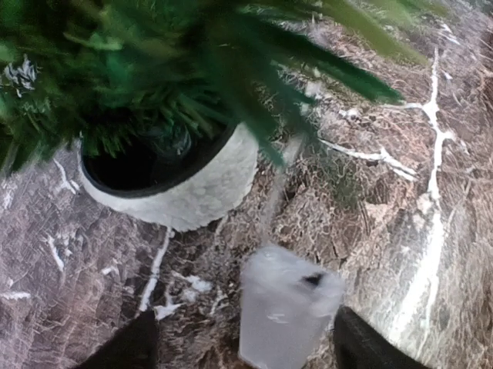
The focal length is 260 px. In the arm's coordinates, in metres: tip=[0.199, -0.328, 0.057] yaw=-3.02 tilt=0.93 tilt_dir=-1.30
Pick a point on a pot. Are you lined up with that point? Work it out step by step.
Pot: pixel (196, 192)
Going straight down, the gripper lands at: (262, 322)
Error right in the picture ≈ -0.022 m
Error up in the picture ≈ 0.058 m
Picture right, in the arm's axes = (cos(yaw), sin(yaw)) = (cos(-3.02), sin(-3.02)) = (-0.993, -0.121)
Picture up, in the arm's axes = (-sin(yaw), cos(yaw)) = (0.121, -0.993)
Move = error right × picture right + error up × picture up = -0.022 × (-0.993, -0.121) + 0.058 × (0.121, -0.993) = (0.029, -0.055) m
Target = tip + move = (0.199, -0.328) + (0.029, -0.055) = (0.228, -0.383) m
Length of the move = √(0.029² + (-0.055)²) = 0.062 m
Lined up (within 0.02 m)? 0.062 ≥ 0.02, so no
